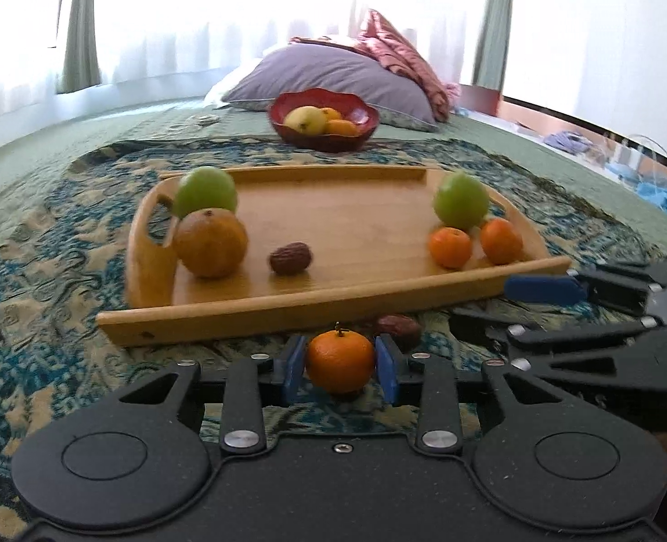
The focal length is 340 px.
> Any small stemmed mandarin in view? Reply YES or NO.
YES
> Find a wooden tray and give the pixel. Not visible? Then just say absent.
(299, 307)
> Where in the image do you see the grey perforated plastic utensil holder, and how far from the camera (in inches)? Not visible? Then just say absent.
absent
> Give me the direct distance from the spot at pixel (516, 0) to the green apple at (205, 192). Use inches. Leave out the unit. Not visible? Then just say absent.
77.7
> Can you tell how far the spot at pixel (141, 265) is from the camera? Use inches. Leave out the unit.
7.9
